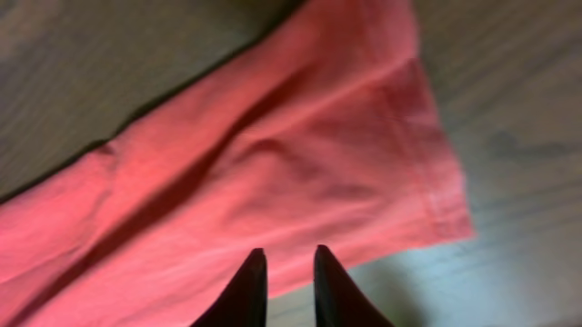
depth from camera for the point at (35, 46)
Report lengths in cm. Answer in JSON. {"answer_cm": 15.5}
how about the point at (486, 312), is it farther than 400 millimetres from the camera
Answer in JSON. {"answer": false}
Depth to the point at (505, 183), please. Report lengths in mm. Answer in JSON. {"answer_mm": 175}
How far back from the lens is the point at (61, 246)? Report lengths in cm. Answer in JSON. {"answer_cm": 21.7}
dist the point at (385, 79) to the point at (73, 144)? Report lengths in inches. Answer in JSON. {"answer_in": 7.4}
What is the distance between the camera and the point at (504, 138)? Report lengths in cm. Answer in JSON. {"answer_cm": 16.3}
